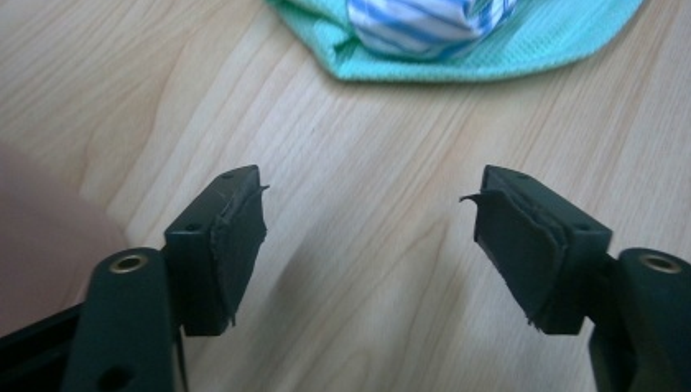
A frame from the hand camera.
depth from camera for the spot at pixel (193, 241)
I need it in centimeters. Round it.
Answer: 7 centimeters.
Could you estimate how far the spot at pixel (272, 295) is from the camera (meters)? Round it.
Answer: 0.11 meters.
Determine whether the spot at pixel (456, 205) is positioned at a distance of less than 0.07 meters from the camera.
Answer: No.
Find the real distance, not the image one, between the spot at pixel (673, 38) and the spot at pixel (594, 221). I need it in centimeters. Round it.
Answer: 14 centimeters.
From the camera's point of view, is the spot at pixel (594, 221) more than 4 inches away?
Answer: No.
